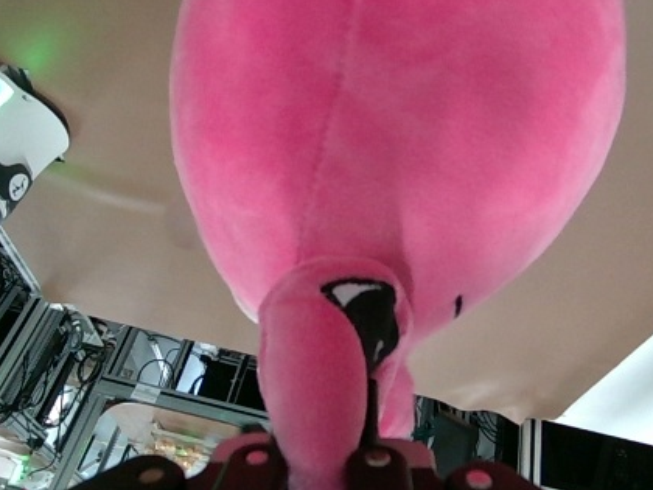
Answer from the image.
The distance from the camera to pixel (53, 257) comes out to 126.4 cm.
Of pixel (137, 80) and pixel (647, 319), the one sitting further away is pixel (647, 319).
For pixel (311, 55) versus pixel (94, 293), the deeper object is pixel (94, 293).
From the viewpoint of this photo, pixel (596, 226) is 78.0 cm away.
Pixel (285, 106) sits 15.0 cm from the camera.
The estimated distance from pixel (137, 80) to pixel (53, 257) is 63.4 cm.
The direct distance between pixel (94, 293) and pixel (596, 226) works out to 106.0 cm.
